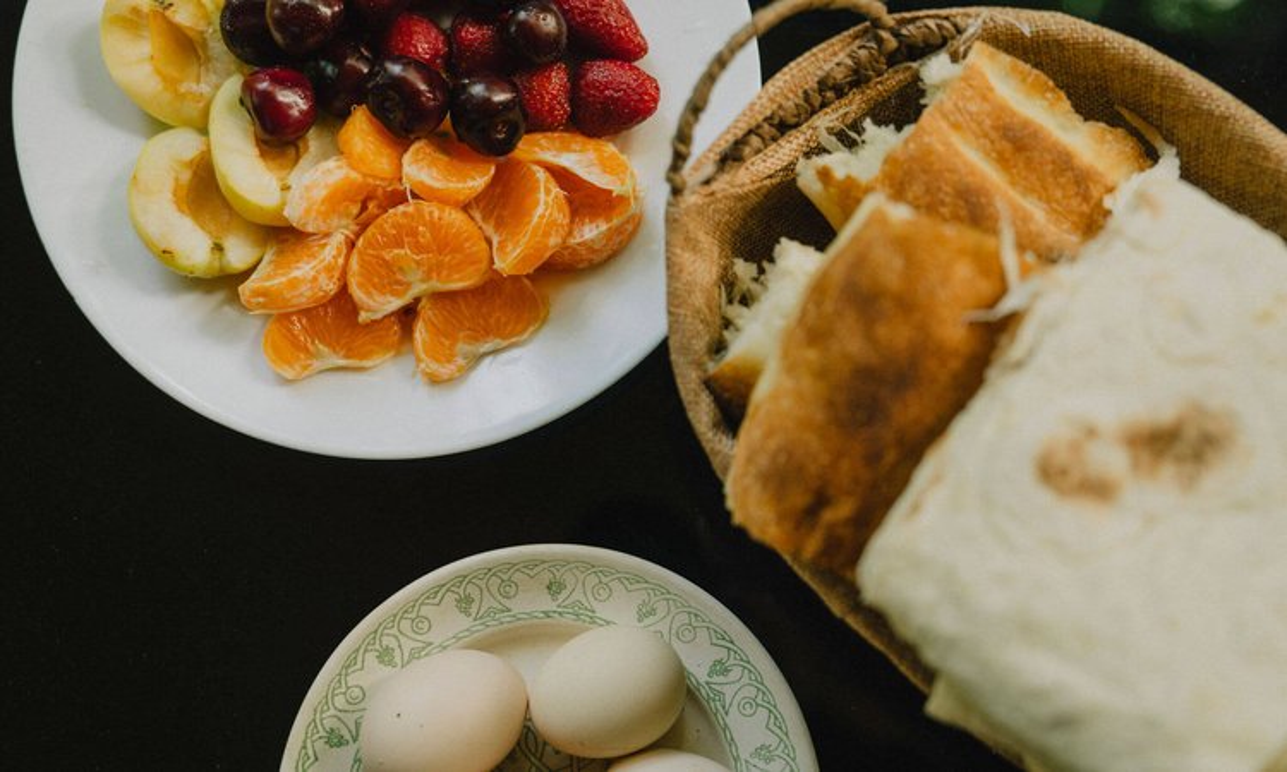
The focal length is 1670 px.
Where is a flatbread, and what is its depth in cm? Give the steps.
Location: (864, 381)
Edge pixels: (774, 546), (949, 223)
Size in pixels = √((949 − 774)² + (546 − 223)²) = 367 px
Real size ≈ 10.7 cm
Depth = focal length × real size / size in pixels = 1670 × 10.7 / 367 = 48.7 cm
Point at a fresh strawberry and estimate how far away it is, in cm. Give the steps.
Location: (611, 96)
Edge pixels: (572, 105), (659, 88)
Size in pixels = √((659 − 572)² + (105 − 88)²) = 89 px
Real size ≈ 3.2 cm
Depth = focal length × real size / size in pixels = 1670 × 3.2 / 89 = 60.0 cm
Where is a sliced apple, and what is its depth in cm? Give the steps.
Location: (189, 210)
Edge pixels: (146, 144), (232, 271)
Size in pixels = √((232 − 146)² + (271 − 144)²) = 153 px
Real size ≈ 5.5 cm
Depth = focal length × real size / size in pixels = 1670 × 5.5 / 153 = 60.0 cm
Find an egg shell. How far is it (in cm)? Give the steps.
Location: (608, 692)
Edge pixels: (532, 719), (682, 666)
Size in pixels = √((682 − 532)² + (719 − 666)²) = 159 px
Real size ≈ 5.4 cm
Depth = focal length × real size / size in pixels = 1670 × 5.4 / 159 = 56.7 cm
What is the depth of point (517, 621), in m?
0.60
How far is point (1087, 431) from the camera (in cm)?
46.2
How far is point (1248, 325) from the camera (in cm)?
47.3
